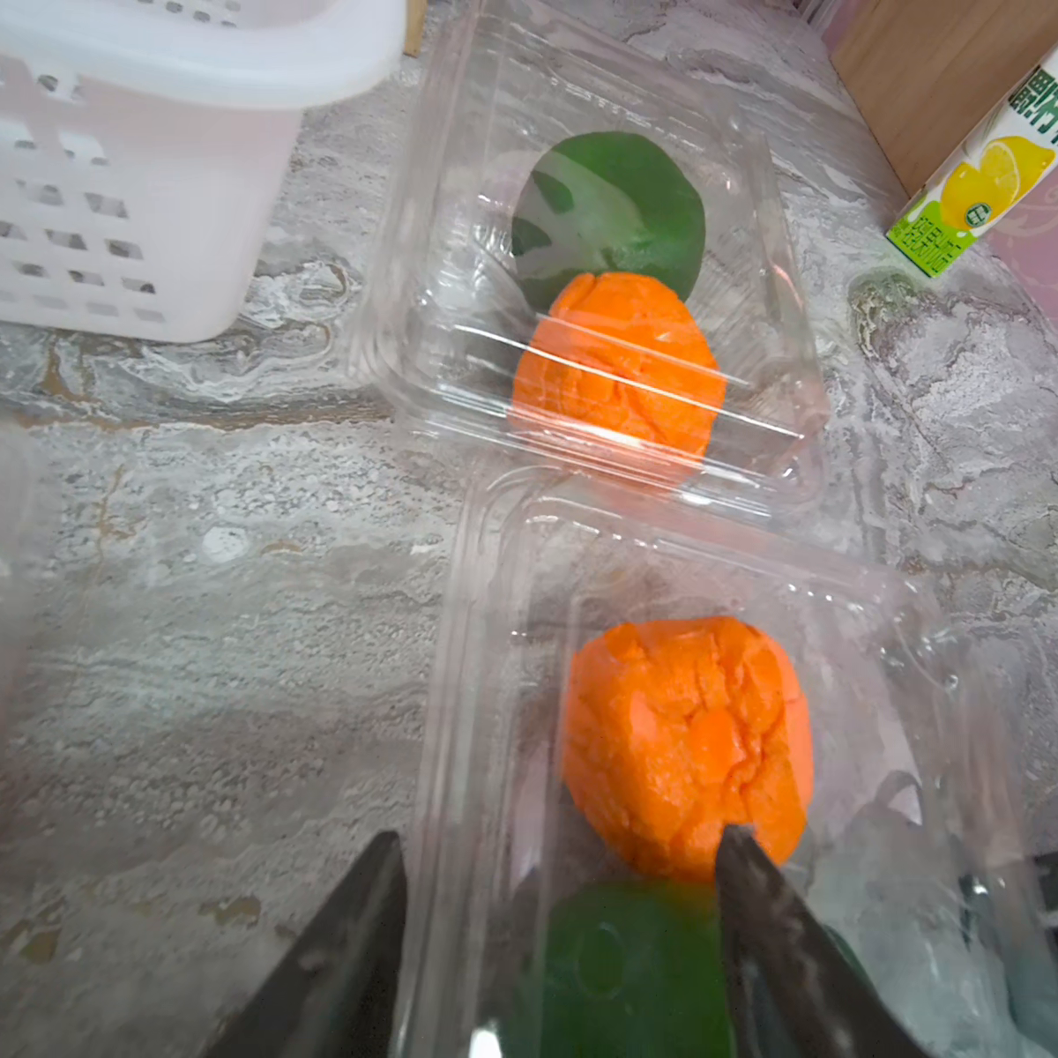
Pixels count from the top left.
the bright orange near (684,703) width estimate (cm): 5.9
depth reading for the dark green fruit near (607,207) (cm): 21.0
